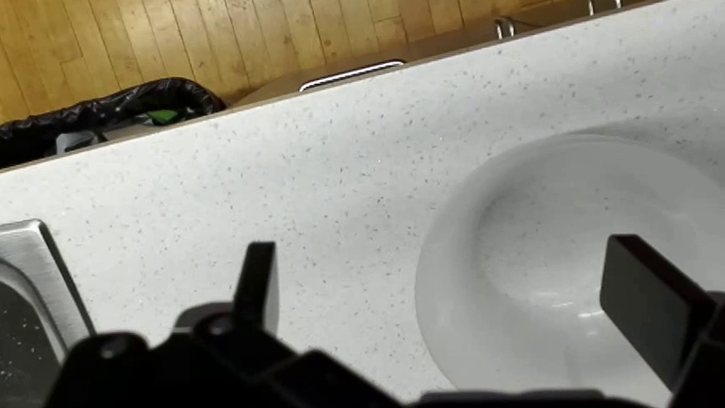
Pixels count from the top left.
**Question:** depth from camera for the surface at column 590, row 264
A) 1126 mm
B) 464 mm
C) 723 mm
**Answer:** B

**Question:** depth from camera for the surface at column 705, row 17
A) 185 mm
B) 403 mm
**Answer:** B

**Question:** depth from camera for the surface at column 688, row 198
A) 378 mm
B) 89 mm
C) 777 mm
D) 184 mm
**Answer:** A

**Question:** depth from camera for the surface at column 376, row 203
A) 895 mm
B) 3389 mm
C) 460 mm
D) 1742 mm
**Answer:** C

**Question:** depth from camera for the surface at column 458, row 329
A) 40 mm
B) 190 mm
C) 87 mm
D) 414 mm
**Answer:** D

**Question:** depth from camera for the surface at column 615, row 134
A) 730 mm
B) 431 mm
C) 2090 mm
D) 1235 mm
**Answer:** B

